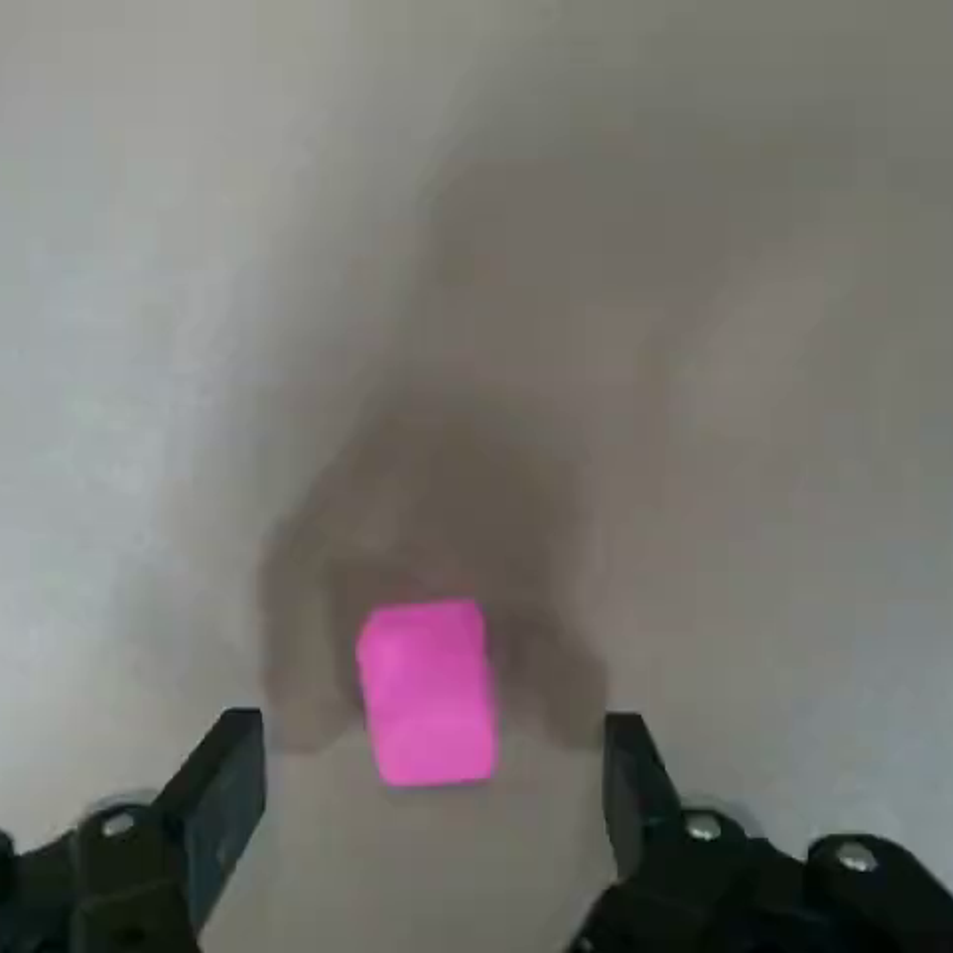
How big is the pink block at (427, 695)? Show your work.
Actual size ≈ 3.5 cm
Edge pixels: (415, 603), (440, 784)
Size in the image = √((440 - 415)² + (784 - 603)²) = 183 px
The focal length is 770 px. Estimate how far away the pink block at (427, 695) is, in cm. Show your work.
Depth = focal length × actual size / size in the image = 770 × 3.5 / 183 = 14.7 cm
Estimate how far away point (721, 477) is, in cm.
14.1
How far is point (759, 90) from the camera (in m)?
0.125
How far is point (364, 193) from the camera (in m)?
0.133
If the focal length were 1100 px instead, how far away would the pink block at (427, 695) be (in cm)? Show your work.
Depth = focal length × actual size / size in the image = 1100 × 3.5 / 183 = 21.0 cm
